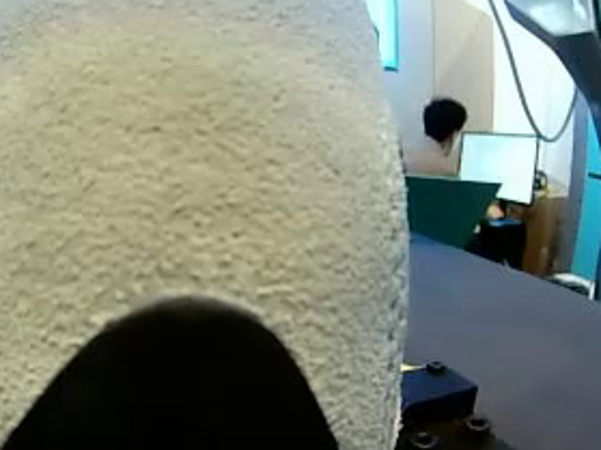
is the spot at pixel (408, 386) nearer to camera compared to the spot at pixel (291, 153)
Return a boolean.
false
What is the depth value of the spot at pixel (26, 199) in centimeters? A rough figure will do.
around 5cm
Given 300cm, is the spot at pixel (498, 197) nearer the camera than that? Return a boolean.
true
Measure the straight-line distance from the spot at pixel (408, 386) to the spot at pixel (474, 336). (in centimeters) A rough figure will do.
around 17cm
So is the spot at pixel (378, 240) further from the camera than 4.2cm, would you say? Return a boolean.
true
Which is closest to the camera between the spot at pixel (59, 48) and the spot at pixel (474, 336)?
the spot at pixel (59, 48)
